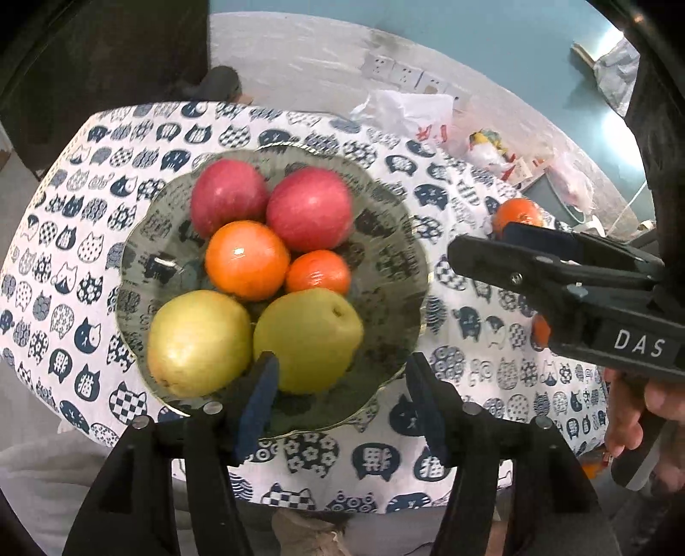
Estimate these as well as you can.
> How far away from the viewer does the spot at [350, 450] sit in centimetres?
18cm.
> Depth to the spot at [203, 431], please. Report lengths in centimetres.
6cm.
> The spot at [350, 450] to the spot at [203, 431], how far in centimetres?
15cm.
